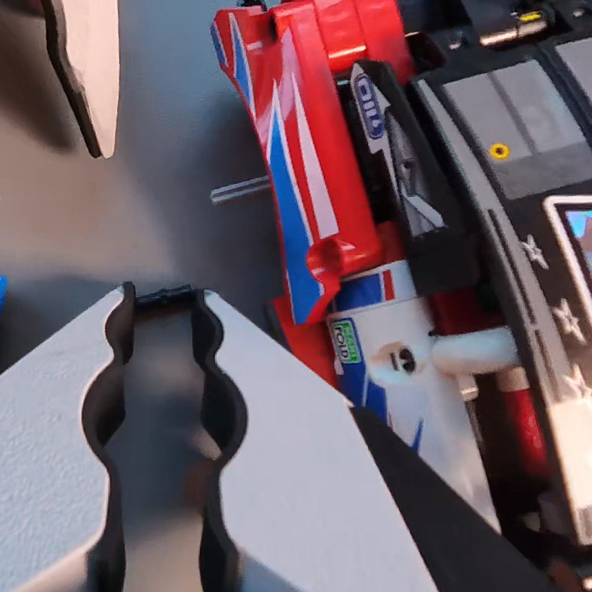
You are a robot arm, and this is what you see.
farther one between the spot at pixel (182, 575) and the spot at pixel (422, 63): The spot at pixel (182, 575).
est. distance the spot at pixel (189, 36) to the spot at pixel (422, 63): 7.3 centimeters.
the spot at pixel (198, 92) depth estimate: 16.0 centimeters.
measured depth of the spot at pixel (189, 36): 16.1 centimeters.
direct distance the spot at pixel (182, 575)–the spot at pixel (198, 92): 13.6 centimeters.
